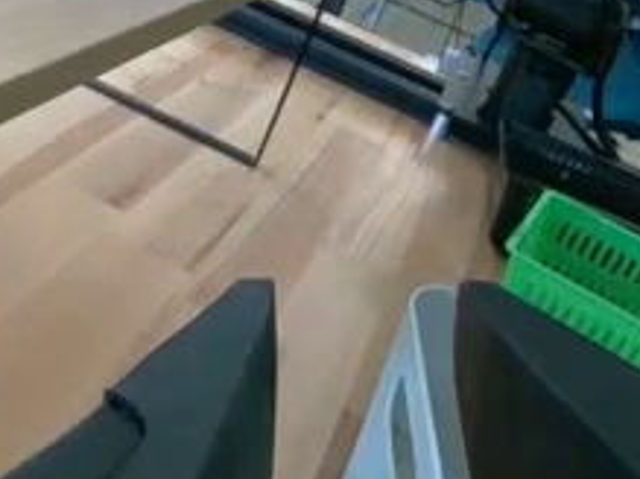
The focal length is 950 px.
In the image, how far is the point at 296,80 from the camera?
2.421ft

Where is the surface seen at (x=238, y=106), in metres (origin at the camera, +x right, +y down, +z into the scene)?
(-0.056, -0.092, 0.643)

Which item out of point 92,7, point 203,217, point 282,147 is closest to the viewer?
point 92,7

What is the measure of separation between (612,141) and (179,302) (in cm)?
45.4

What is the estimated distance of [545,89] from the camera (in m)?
0.74

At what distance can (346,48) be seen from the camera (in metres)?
0.82

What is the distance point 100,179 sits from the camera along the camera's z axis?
492 millimetres

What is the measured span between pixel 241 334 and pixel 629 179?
64.2 centimetres

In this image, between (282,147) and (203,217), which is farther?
(282,147)

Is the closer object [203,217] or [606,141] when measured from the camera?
[203,217]

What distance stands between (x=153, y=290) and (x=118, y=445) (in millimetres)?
365

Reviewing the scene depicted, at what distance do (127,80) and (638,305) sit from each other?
0.35 metres

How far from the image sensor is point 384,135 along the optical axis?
27.83 inches

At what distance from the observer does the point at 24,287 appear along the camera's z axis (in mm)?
394

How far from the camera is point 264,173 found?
574 millimetres

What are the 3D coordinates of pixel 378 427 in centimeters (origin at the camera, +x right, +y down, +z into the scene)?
(2.0, 6.5, 33.7)

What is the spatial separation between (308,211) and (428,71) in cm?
33.2

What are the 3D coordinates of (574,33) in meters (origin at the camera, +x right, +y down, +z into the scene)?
(0.195, -0.160, 0.723)

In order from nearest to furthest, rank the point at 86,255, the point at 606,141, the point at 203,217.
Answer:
the point at 86,255, the point at 203,217, the point at 606,141

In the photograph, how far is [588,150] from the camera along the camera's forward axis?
2.254ft

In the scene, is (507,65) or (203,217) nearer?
(203,217)

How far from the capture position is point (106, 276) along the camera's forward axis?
42.2 centimetres

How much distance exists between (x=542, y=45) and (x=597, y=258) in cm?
23.9
